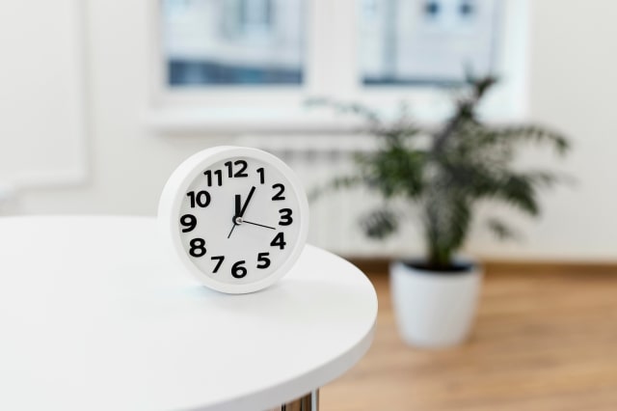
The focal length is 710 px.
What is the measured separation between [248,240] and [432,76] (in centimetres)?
273

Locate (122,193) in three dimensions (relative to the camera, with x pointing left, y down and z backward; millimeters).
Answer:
(792, -51, -3041)

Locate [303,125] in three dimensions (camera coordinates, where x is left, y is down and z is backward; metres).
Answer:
(0.02, -0.35, -3.10)

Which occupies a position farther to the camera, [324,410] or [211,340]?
[324,410]

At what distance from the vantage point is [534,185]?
123 inches

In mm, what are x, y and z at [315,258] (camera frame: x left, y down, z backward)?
(-10, 74, -1003)

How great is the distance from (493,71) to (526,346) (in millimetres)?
1428

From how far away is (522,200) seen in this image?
240 cm

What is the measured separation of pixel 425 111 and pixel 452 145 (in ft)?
2.69

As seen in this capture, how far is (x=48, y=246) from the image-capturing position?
104cm

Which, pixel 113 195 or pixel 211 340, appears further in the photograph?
pixel 113 195

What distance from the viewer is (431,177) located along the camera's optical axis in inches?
98.1

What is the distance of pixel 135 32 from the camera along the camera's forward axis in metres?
2.96

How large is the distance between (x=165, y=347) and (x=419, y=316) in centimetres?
192

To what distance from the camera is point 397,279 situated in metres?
2.57

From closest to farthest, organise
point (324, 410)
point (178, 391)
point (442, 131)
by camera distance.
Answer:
point (178, 391)
point (324, 410)
point (442, 131)

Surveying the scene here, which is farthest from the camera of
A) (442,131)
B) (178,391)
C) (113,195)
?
(113,195)

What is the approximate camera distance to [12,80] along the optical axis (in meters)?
2.82

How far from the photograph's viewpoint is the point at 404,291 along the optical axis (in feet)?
8.38

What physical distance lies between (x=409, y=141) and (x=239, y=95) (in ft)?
2.98

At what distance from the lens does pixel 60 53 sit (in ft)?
9.39

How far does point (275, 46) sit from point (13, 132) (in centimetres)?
122

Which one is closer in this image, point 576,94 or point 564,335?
point 564,335
